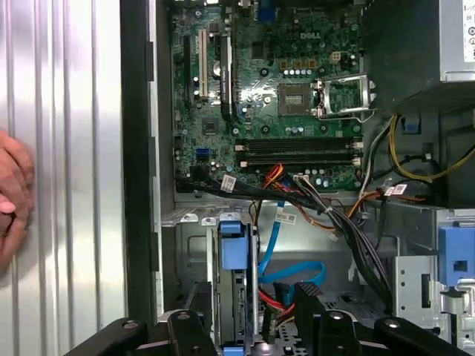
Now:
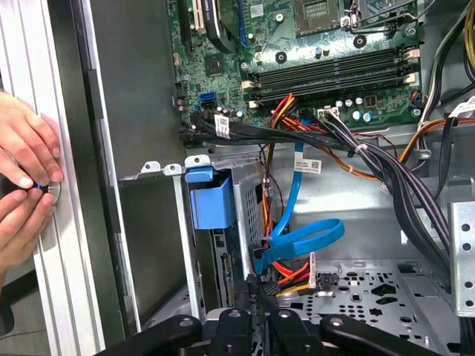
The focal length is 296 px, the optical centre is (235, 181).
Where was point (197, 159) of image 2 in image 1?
[230, 215]
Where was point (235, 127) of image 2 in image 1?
[238, 185]
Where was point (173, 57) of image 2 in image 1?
[174, 113]
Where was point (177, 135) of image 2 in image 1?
[173, 181]
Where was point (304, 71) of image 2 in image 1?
[283, 143]
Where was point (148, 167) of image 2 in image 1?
[186, 218]
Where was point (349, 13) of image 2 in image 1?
[317, 107]
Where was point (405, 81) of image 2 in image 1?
[353, 162]
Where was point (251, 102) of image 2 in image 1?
[242, 162]
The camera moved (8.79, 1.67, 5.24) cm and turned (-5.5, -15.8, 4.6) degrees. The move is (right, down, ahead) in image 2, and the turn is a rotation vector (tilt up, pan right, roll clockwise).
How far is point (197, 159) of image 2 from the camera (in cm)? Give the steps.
In image 1: (230, 215)
Lens distortion: small
Without the rotation = (230, 215) rotated by (5.5, 15.8, -4.6) degrees = (315, 184)
Shift in x = 315 − 197 = 118 px
Pixels from centre = 315 − 235 = 80 px
Depth = (focal length × move right − pixels from centre × move ahead) / shift = (296 × 8.79 − 80 × 5.24) / 118 = (2601.84 − 419.2) / 118 = 2182.64 / 118 = 18.5 cm
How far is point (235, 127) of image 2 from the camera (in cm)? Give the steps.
In image 1: (238, 185)
Lens distortion: small
Without the rotation = (238, 185) rotated by (5.5, 15.8, -4.6) degrees = (321, 152)
Shift in x = 321 − 235 = 86 px
Pixels from centre = 321 − 235 = 86 px
Depth = (focal length × move right − pixels from centre × move ahead) / shift = (296 × 8.79 − 86 × 5.24) / 86 = (2601.84 − 450.64) / 86 = 2151.2 / 86 = 25.0 cm
